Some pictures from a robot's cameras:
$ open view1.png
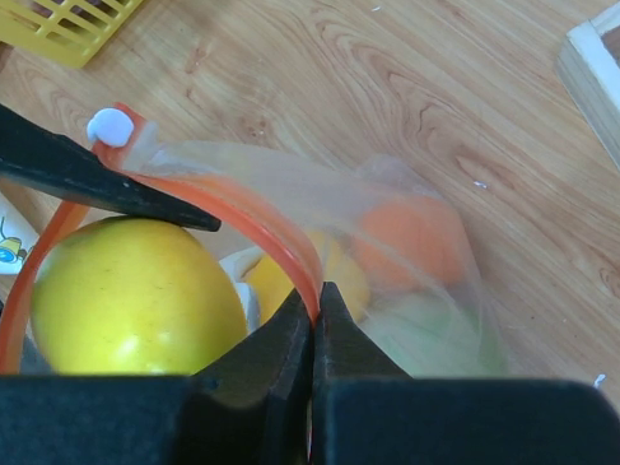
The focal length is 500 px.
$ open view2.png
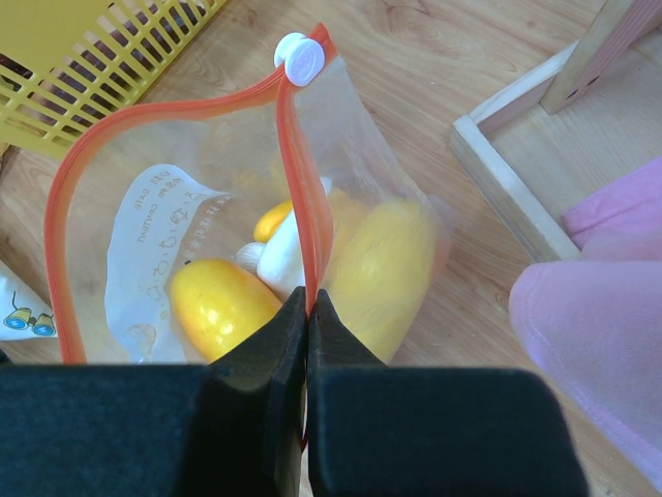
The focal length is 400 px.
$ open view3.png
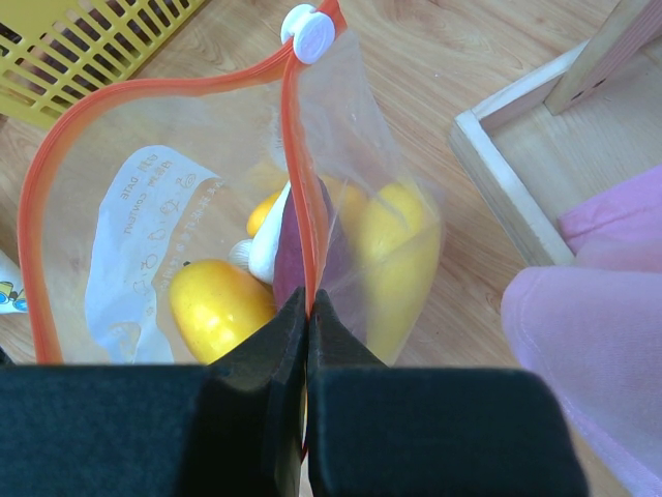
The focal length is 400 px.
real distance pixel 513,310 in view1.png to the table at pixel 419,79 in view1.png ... 7 inches.
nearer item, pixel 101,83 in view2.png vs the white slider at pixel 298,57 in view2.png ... The white slider at pixel 298,57 in view2.png.
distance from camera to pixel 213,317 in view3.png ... 9 inches.
